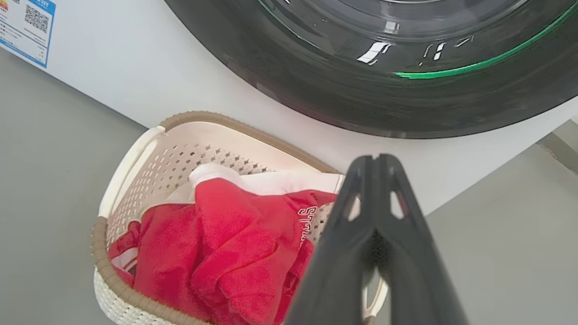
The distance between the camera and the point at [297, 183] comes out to 51.4 cm.
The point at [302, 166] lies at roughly 51.4 cm from the camera.
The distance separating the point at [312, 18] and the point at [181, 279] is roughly 27.3 cm.
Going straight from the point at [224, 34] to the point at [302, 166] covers 19.7 cm.
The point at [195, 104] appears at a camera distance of 51.0 cm.
